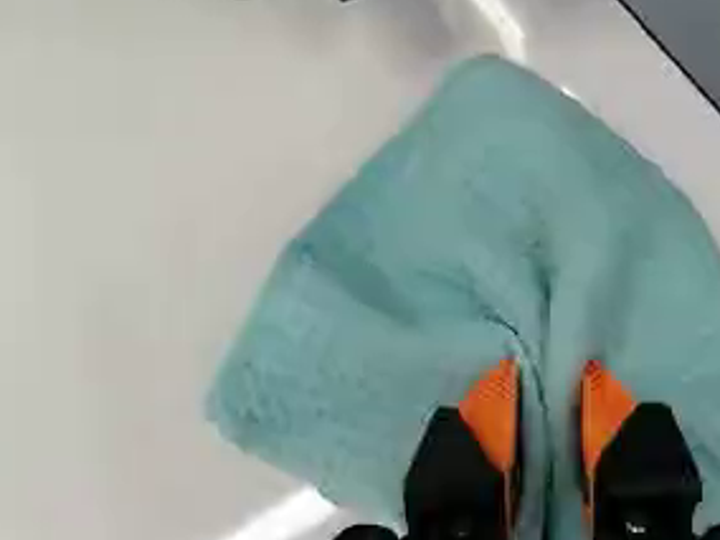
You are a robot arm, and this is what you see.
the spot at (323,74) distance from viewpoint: 29.8 centimeters.
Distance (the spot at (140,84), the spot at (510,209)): 19.9 centimeters.
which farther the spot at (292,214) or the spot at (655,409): The spot at (292,214).
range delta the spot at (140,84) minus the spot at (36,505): 6.8 centimeters.
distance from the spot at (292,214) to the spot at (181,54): 11.3 centimeters.
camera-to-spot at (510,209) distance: 22.3 centimeters.
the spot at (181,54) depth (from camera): 33.1 centimeters.
